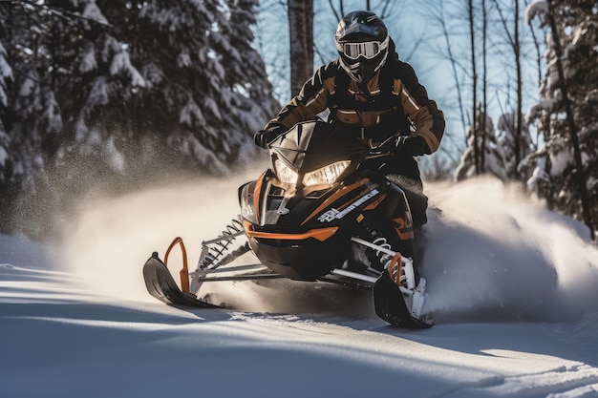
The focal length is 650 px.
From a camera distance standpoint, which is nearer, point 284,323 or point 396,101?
point 284,323

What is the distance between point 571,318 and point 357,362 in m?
3.25

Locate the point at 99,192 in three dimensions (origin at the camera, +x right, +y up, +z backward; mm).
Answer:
(-4604, 155, -14992)

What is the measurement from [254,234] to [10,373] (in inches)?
76.4

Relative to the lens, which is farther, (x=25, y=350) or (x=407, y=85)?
(x=407, y=85)

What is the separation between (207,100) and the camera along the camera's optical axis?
1847 cm

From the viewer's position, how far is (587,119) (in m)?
17.8

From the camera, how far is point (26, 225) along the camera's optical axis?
1445 centimetres

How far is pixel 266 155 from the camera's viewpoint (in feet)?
61.9

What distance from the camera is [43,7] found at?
13.6 meters

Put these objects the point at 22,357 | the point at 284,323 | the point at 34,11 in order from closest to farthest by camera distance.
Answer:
the point at 22,357 < the point at 284,323 < the point at 34,11

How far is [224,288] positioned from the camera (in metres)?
4.84

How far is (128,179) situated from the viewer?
15023mm

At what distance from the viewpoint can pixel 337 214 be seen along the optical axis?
3.79 m

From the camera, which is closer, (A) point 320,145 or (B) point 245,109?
(A) point 320,145

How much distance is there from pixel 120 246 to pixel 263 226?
12.4 ft

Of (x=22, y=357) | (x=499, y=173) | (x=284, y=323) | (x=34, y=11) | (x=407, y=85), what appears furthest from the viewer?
(x=499, y=173)

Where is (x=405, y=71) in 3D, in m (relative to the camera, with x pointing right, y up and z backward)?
(0.76, 0.91, -4.61)

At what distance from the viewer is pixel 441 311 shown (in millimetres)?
4516

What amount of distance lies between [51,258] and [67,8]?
10551 millimetres

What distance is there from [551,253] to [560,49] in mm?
13680

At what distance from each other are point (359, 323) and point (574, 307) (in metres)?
2.37

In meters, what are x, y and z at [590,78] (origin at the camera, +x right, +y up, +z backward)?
(7.85, 3.24, -17.45)
